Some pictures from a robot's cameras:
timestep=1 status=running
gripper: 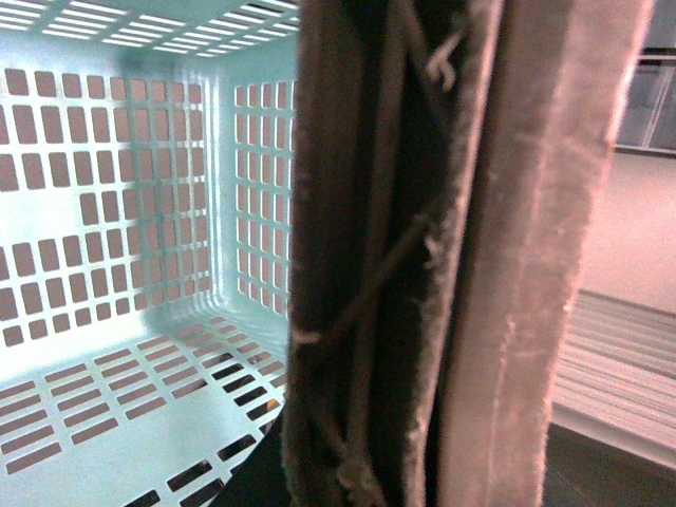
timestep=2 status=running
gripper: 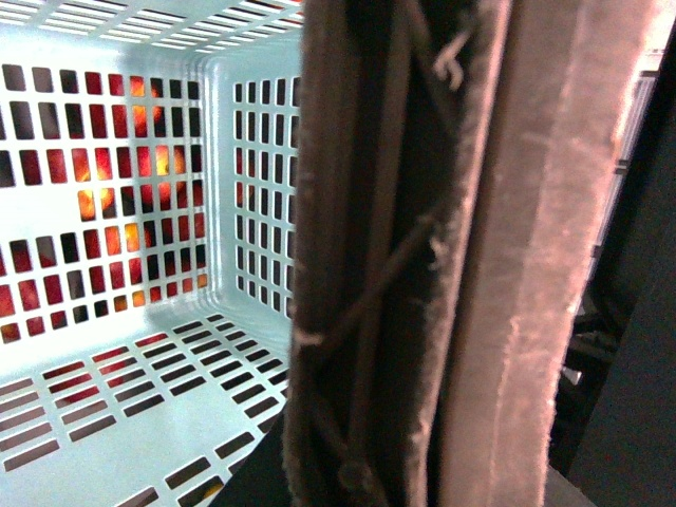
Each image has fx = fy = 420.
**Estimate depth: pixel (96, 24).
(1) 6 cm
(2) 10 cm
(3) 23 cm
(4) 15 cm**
3

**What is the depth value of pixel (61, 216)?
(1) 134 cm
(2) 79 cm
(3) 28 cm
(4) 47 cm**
3

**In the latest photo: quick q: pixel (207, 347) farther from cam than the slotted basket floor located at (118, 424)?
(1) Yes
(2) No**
1

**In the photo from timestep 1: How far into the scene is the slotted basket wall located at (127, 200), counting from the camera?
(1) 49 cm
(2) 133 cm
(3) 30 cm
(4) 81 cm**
3

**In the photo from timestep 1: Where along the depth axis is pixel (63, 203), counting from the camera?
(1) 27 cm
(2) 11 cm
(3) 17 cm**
1

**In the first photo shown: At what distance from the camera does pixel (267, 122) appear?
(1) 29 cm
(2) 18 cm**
1

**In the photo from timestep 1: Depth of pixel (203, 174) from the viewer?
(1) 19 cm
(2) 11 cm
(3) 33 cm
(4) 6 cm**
3

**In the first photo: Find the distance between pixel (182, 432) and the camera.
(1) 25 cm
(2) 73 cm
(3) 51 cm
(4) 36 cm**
1

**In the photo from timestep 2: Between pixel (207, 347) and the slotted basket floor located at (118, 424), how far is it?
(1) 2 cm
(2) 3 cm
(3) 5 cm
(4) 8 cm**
4

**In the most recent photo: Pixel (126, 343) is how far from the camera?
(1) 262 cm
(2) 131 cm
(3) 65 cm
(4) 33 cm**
4

